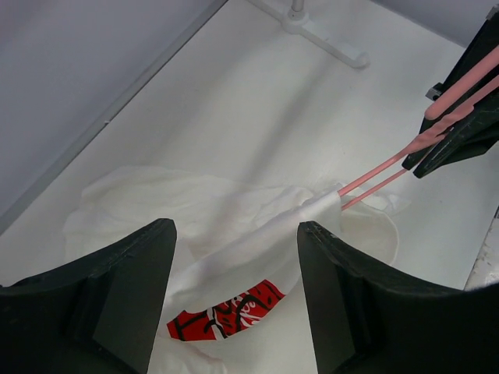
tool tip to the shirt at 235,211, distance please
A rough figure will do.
About 39 cm
